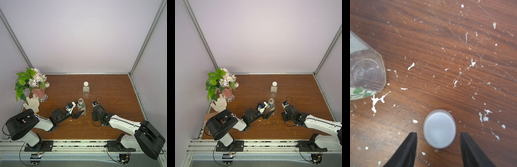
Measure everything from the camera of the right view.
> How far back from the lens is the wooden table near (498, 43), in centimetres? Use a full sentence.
From the viewpoint of this photo, the wooden table near (498, 43) is 14.7 cm away.
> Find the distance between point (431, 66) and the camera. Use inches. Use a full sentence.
The camera is separated from point (431, 66) by 5.6 in.
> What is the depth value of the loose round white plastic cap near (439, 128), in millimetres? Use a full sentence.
The camera is separated from the loose round white plastic cap near (439, 128) by 116 mm.
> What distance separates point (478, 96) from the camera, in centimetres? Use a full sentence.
From the lens, point (478, 96) is about 13.2 cm away.
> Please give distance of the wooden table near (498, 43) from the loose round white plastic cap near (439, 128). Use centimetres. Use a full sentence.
Measured point to point, the wooden table near (498, 43) and the loose round white plastic cap near (439, 128) are 15.1 cm apart.
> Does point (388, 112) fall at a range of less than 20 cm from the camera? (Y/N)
Y
